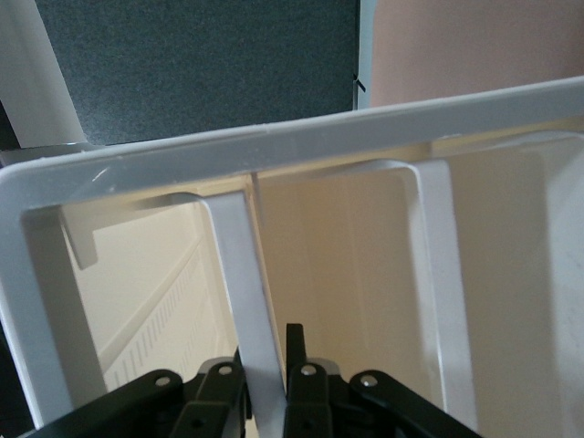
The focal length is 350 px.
(1) Tell me how far into the scene the spot at pixel (468, 351) sits, measured from the camera. (in cm) A rough figure will do.
Solution: Maybe 13 centimetres.
(2) Tell me how far into the scene the spot at pixel (173, 411) sits, measured from the camera. (in cm) A rough figure will do.
Solution: Maybe 11 centimetres.
(3) Tell me how far into the scene the spot at pixel (474, 157) sits, measured from the camera. (in cm) A rough figure will do.
Solution: Maybe 16 centimetres.
(4) Tell me how far into the scene the spot at pixel (499, 320) sits, measured from the camera. (in cm) A rough figure will do.
Solution: Maybe 19 centimetres.
(5) Tell me how far into the scene the spot at pixel (475, 378) sits, measured from the camera. (in cm) A rough figure will do.
Solution: Maybe 19 centimetres.
